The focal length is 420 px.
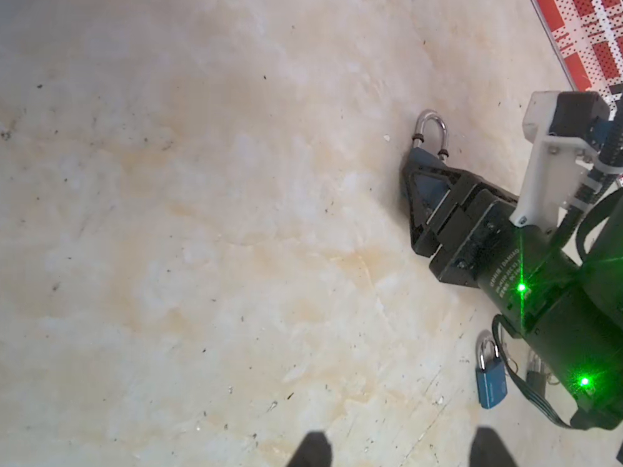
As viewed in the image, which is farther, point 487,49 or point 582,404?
point 487,49

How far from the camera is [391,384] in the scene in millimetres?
335

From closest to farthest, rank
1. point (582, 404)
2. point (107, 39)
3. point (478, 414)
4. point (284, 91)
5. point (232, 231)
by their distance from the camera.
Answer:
point (582, 404) → point (107, 39) → point (232, 231) → point (284, 91) → point (478, 414)

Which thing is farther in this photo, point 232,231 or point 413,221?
point 413,221

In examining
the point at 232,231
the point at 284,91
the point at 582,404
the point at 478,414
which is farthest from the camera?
the point at 478,414

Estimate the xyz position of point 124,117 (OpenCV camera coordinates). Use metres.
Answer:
(-0.091, -0.056, 0.238)

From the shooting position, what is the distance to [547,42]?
50.2 cm

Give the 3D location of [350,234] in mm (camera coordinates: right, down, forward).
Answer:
(31, 0, 315)

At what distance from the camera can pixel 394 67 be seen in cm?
34.5

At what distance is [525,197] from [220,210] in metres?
0.190

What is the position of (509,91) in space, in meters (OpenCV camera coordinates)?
(0.230, -0.155, 0.448)

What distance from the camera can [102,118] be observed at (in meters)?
0.233

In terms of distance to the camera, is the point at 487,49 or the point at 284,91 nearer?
the point at 284,91

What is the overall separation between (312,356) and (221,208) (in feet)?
0.362

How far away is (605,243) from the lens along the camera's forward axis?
18.4 centimetres

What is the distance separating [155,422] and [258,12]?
0.757ft

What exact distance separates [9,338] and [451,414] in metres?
0.322

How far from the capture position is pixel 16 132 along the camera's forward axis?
0.215 meters

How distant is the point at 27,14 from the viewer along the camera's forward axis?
0.714 feet

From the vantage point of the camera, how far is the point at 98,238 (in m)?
0.232

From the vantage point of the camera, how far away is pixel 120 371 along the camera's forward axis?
0.774 ft

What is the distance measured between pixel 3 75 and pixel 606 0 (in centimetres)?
63.3

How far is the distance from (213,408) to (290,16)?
236 mm
